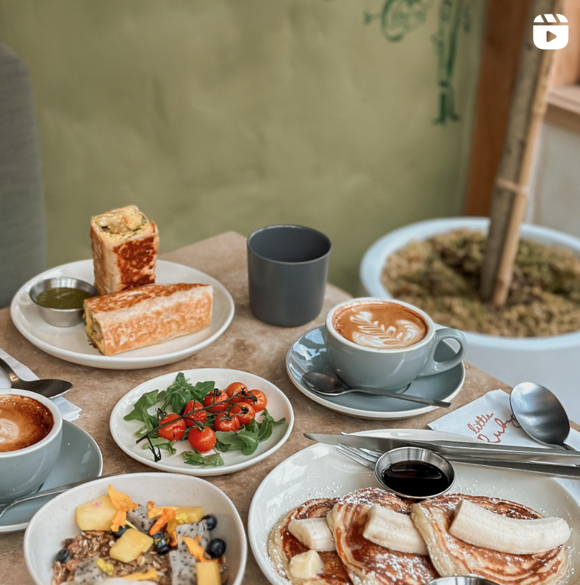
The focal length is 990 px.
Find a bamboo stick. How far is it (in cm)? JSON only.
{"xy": [522, 188], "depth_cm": 146.7}
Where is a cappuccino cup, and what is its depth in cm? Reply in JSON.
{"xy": [385, 343], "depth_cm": 85.5}
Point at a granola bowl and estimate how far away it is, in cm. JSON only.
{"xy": [97, 542], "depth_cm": 70.2}
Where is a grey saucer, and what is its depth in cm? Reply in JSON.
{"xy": [362, 402], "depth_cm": 85.6}
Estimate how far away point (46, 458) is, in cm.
73.2
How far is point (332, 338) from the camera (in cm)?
85.1
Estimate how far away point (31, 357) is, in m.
0.923
